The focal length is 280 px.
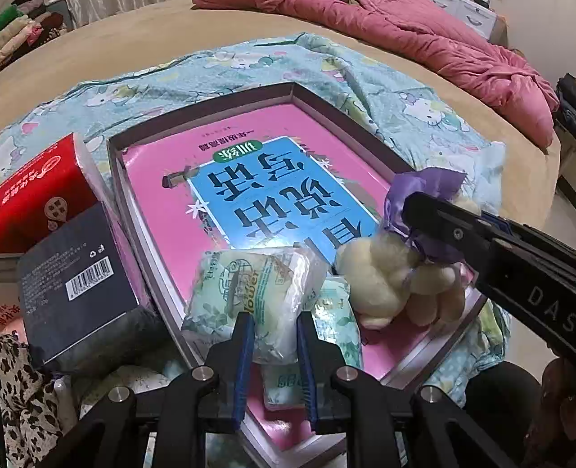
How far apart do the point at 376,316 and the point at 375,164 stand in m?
0.163

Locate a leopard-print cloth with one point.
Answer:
[28, 398]

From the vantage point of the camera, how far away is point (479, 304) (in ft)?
0.543

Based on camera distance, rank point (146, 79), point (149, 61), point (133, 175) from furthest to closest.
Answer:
point (149, 61), point (146, 79), point (133, 175)

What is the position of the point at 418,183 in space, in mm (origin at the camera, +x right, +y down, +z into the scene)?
(72, -28, 139)

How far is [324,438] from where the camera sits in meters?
0.121

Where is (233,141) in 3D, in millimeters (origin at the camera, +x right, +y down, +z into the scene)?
(-54, -93, 263)

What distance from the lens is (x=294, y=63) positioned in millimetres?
412

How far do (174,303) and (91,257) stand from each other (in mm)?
65

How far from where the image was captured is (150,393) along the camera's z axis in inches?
2.57

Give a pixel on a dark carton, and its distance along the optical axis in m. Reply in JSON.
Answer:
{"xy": [72, 277], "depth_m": 0.108}

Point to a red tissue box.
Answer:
(22, 205)

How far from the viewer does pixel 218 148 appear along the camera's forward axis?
0.837 feet

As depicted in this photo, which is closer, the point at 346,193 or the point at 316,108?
the point at 346,193

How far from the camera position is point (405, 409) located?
6.2cm

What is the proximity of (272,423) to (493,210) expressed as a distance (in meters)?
0.294

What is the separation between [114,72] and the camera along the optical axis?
38.7cm

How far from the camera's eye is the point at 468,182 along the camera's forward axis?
28.0 cm

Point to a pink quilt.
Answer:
[405, 24]

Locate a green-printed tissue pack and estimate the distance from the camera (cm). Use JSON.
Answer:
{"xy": [252, 295], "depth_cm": 12.2}

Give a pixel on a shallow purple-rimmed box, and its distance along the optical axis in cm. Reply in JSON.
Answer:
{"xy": [206, 108], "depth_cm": 26.6}

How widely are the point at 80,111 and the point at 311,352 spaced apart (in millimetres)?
462
